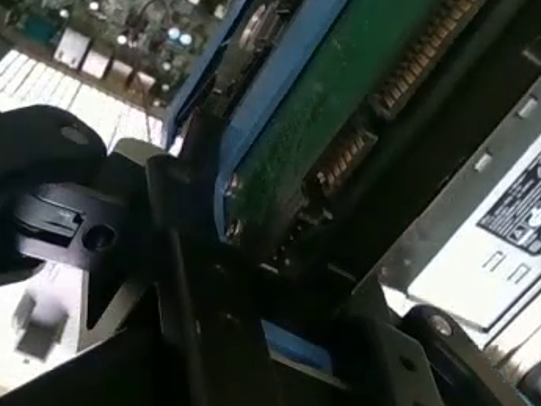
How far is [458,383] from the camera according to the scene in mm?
112

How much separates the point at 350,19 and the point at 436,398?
64 millimetres

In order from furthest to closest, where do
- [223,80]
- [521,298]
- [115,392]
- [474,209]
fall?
[521,298], [474,209], [223,80], [115,392]

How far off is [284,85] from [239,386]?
6.3 centimetres

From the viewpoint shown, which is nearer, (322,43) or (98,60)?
(322,43)

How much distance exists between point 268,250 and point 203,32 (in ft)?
1.19

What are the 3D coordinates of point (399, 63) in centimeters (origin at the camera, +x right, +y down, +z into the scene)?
(1.9, -2.1, 9.6)

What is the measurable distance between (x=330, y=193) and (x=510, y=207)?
28.6 cm

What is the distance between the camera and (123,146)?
122 millimetres

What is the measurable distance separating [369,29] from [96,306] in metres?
0.07

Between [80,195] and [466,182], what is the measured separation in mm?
313

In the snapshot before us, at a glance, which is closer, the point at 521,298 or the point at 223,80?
the point at 223,80

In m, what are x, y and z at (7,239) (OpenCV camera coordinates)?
(-0.045, 0.006, 0.102)

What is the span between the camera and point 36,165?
97 mm

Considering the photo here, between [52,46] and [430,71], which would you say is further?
[52,46]

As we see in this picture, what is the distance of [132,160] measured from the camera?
0.392ft

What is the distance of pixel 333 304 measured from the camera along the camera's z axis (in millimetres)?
111

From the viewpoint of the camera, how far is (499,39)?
3.59 inches

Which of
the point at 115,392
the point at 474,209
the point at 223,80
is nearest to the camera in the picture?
the point at 115,392

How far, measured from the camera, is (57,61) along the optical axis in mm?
413

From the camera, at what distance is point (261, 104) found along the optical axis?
0.12m

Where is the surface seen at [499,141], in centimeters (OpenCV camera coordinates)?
(13.2, -3.5, 36.8)

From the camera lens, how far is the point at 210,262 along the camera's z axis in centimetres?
9.5
